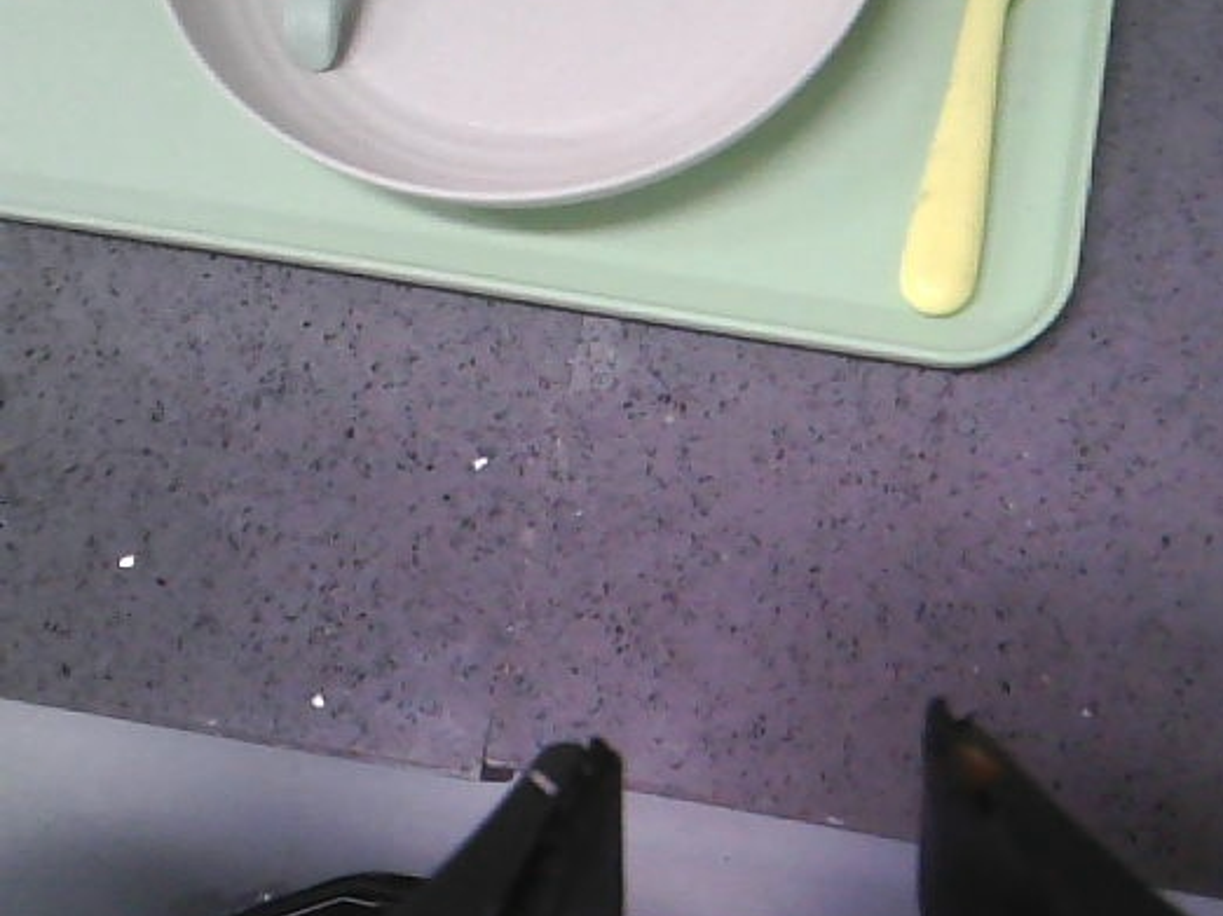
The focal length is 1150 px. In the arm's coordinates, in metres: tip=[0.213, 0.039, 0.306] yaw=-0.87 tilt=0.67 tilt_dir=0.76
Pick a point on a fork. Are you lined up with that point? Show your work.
Fork: pixel (945, 237)
Going straight down, the gripper lands at: (809, 855)
Gap right in the image ≈ 0.046 m
Gap up in the image ≈ 0.169 m
Image right, in the arm's axes = (cos(yaw), sin(yaw)) = (cos(-0.87), sin(-0.87)) = (0.645, -0.764)
Image up, in the arm's axes = (-sin(yaw), cos(yaw)) = (0.764, 0.645)
Move = gap right × image right + gap up × image up = 0.046 × (0.645, -0.764) + 0.169 × (0.764, 0.645) = (0.159, 0.074) m
Goal = tip + move = (0.213, 0.039) + (0.159, 0.074) = (0.372, 0.113) m
Distance to move = √(0.159² + 0.074²) = 0.175 m
Lined up (within 0.02 m)? 0.175 ≥ 0.02, so no
